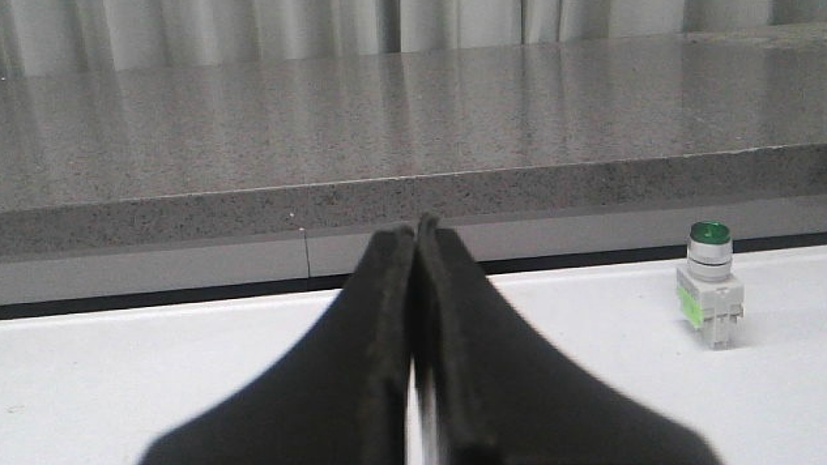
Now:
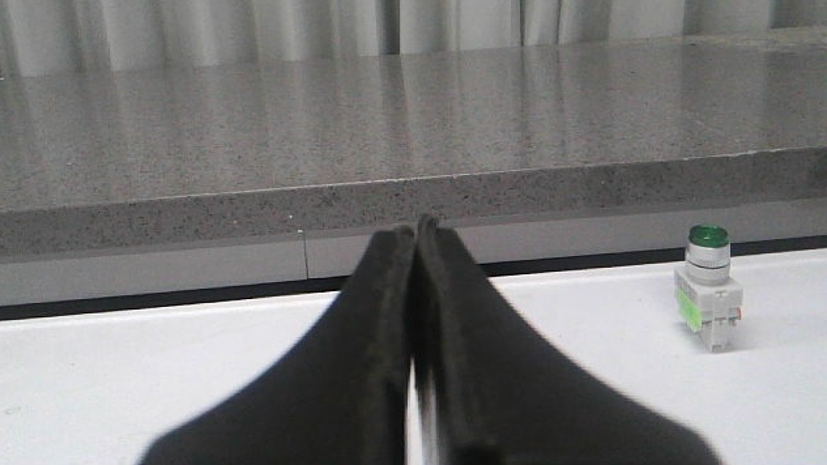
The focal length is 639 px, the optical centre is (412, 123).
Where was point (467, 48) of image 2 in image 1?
[467, 47]
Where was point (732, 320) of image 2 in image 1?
[733, 317]
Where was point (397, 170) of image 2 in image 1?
[399, 168]
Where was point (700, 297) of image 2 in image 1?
[702, 294]
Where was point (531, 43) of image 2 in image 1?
[531, 41]
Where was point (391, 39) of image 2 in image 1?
[391, 38]
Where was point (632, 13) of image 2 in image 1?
[633, 11]
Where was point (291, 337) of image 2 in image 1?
[293, 335]
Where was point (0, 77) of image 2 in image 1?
[2, 77]
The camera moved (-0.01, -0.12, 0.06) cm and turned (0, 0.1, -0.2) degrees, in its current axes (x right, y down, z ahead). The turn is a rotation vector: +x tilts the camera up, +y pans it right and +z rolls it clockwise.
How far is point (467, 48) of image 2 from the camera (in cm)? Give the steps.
In image 1: (467, 47)
Lens distortion: small
Corrected for the turn = (467, 47) rotated by (0, -0.1, 0.2) degrees = (466, 47)
Disparity in x = 466 - 467 = -1 px, too small to triangulate
Depth by eye ≈ 111.7 cm
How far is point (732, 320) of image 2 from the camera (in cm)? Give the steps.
In image 1: (733, 317)
Lens distortion: small
Corrected for the turn = (733, 317) rotated by (0, -0.1, 0.2) degrees = (731, 318)
Disparity in y = 318 - 320 = -2 px, too small to triangulate
Depth by eye ≈ 42.8 cm
